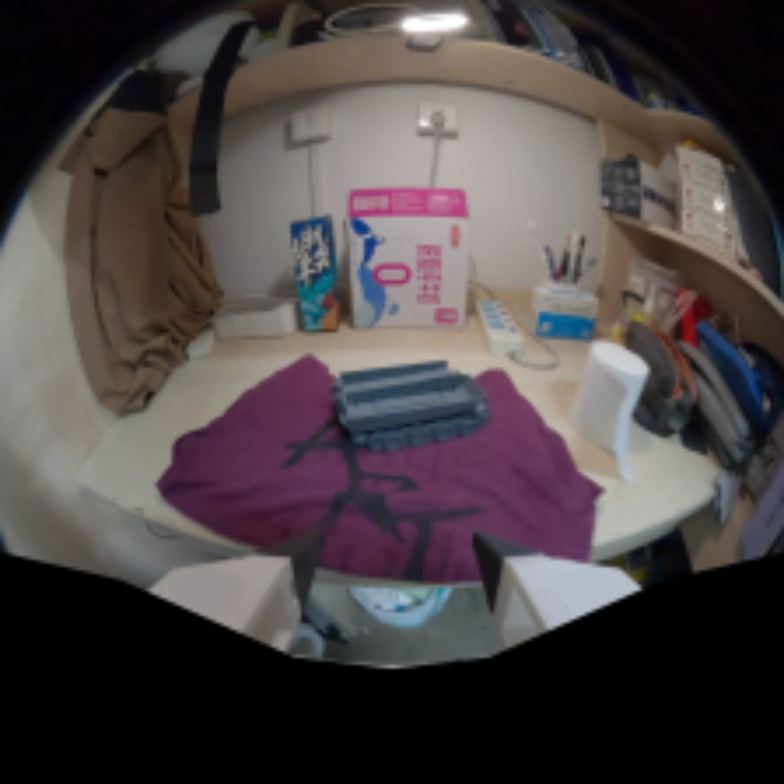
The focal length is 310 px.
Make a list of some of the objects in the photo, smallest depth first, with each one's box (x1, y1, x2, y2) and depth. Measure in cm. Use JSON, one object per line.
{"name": "white paper towel roll", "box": [570, 340, 651, 480], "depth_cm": 27.3}
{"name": "purple t-shirt", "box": [158, 357, 602, 584], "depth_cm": 29.4}
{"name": "gray plastic basket", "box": [332, 360, 490, 452], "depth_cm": 31.7}
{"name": "white power strip", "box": [476, 301, 525, 357], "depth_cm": 49.5}
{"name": "white box", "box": [346, 189, 469, 329], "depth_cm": 50.7}
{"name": "pen holder", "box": [532, 284, 598, 340], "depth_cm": 53.4}
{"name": "white box", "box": [214, 298, 298, 340], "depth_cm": 59.0}

